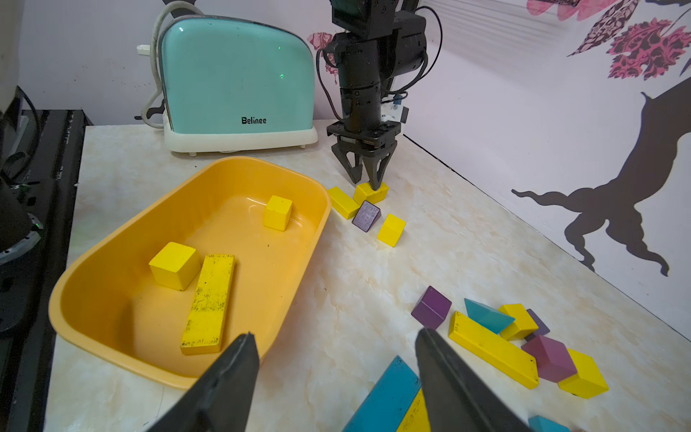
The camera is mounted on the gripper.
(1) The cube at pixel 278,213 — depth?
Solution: Maybe 0.318 meters.
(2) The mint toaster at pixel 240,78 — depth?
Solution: Maybe 0.387 meters.
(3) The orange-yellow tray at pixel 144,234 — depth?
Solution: Maybe 0.233 meters.
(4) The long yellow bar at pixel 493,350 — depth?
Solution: Maybe 0.265 meters.
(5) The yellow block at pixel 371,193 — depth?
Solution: Maybe 0.406 meters.
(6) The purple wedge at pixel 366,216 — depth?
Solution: Maybe 0.379 meters.
